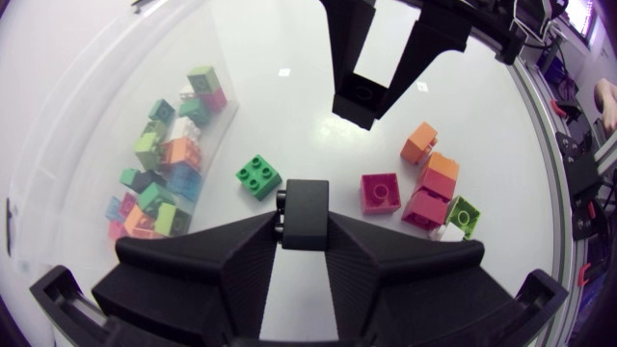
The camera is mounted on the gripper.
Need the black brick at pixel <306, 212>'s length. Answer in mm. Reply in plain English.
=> It's about 34 millimeters long.
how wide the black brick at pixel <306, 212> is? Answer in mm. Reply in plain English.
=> It measures about 20 millimeters.
